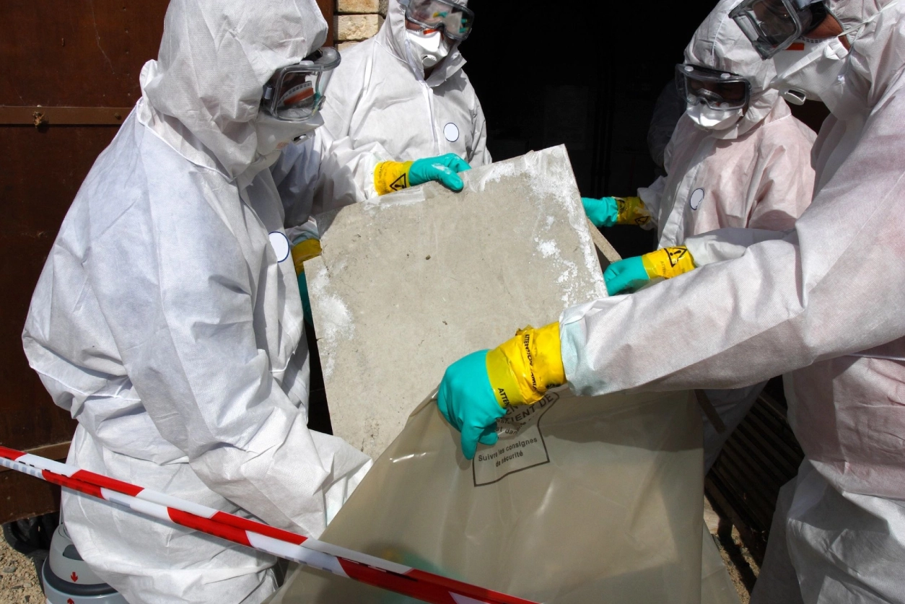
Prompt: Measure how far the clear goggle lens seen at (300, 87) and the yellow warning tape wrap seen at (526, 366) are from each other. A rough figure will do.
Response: Around 43 centimetres.

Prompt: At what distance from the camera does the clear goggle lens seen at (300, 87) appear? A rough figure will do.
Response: Around 94 centimetres.

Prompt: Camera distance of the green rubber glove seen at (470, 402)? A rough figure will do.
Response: Around 86 centimetres.

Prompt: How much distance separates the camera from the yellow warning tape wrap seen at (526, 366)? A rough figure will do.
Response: Around 87 centimetres.

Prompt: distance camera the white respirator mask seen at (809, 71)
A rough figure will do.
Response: Around 93 centimetres.

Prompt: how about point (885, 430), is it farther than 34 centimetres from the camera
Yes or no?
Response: Yes.

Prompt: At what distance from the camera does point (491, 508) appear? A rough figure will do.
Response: Around 90 centimetres.

